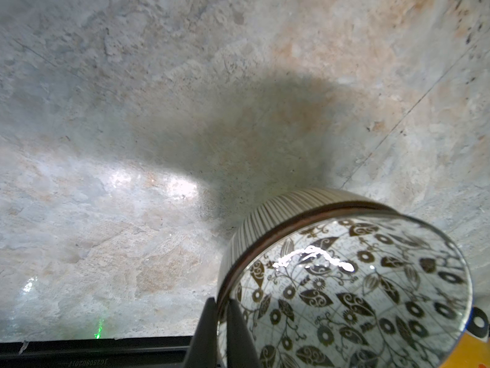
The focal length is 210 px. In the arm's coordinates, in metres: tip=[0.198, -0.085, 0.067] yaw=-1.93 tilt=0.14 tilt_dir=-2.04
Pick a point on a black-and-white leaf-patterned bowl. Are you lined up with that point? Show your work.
Black-and-white leaf-patterned bowl: at (348, 281)
Going straight down, the gripper lands at: (203, 220)
Error right in the image ≈ 0.094 m
Error up in the image ≈ -0.028 m
Image right, in the arm's axes = (cos(yaw), sin(yaw)) = (cos(-1.93), sin(-1.93)) = (-0.352, -0.936)
Image up, in the arm's axes = (-sin(yaw), cos(yaw)) = (0.936, -0.352)
Move = error right × image right + error up × image up = 0.094 × (-0.352, -0.936) + (-0.028) × (0.936, -0.352) = (-0.059, -0.078) m
New position = tip + move = (0.198, -0.085) + (-0.059, -0.078) = (0.139, -0.163) m
Length of the move = √((-0.059)² + (-0.078)²) = 0.098 m
Lined up (within 0.02 m)? 0.098 ≥ 0.02, so no
